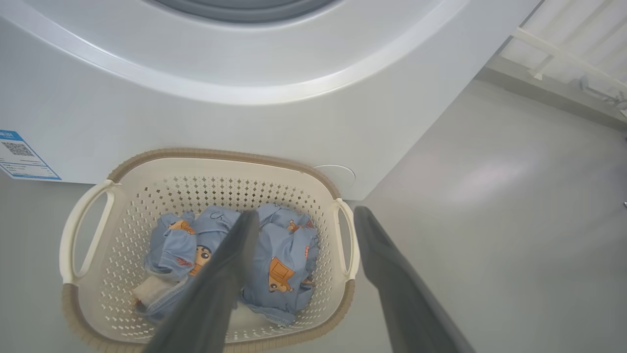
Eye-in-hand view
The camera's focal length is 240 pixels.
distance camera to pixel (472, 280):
53 cm
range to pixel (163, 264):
28 cm
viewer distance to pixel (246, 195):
40 cm
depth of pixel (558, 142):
110 cm
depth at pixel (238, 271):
8 cm
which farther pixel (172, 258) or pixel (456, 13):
pixel (172, 258)
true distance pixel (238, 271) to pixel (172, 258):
25 cm
